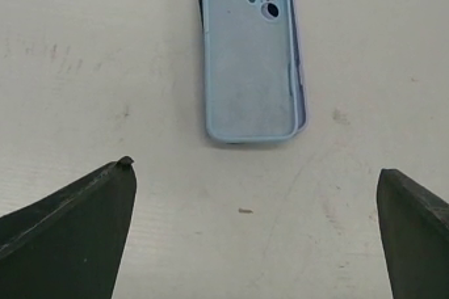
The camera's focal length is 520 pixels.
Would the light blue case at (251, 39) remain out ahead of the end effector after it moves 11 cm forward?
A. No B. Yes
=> B.
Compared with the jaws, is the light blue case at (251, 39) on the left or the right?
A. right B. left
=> B.
